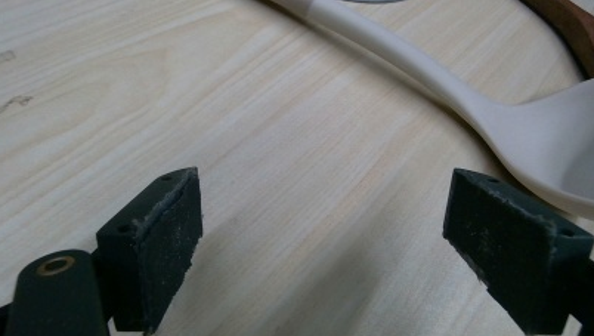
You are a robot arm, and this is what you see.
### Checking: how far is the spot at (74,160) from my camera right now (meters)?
approx. 0.121 meters

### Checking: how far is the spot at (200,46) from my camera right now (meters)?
approx. 0.158 meters

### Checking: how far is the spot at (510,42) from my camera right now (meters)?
approx. 0.202 meters

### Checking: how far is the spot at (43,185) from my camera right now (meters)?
approx. 0.115 meters

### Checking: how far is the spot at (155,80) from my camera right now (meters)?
approx. 0.144 meters

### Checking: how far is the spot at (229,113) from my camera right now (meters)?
approx. 0.142 meters

